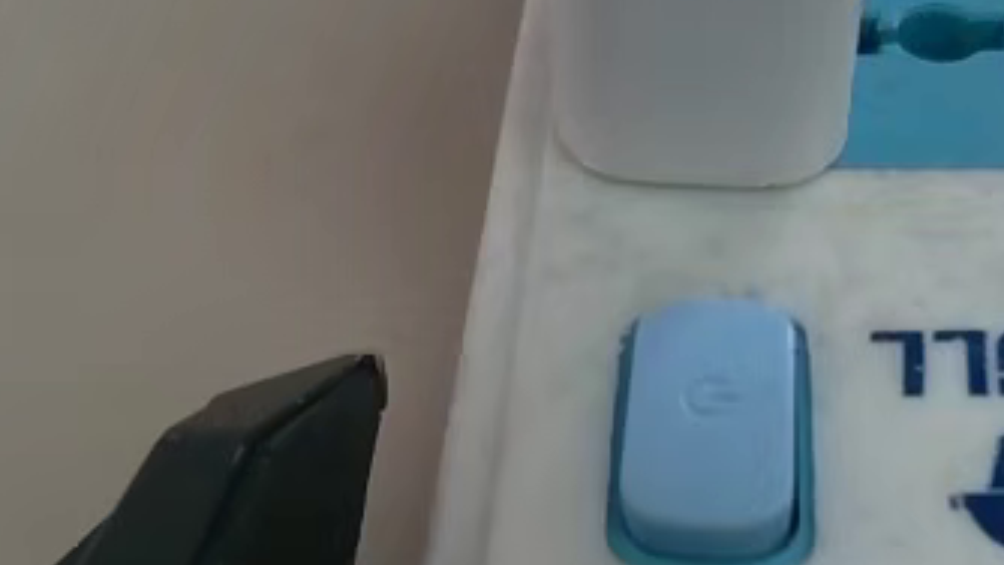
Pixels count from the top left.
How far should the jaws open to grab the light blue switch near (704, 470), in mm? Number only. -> 11
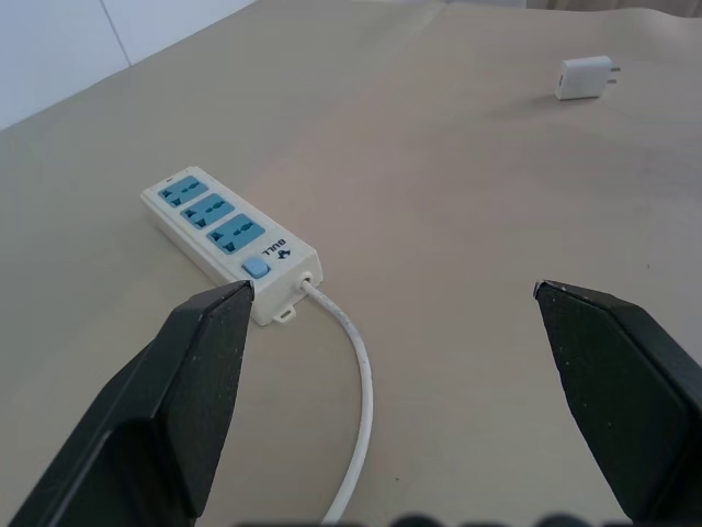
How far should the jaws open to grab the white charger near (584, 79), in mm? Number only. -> 53
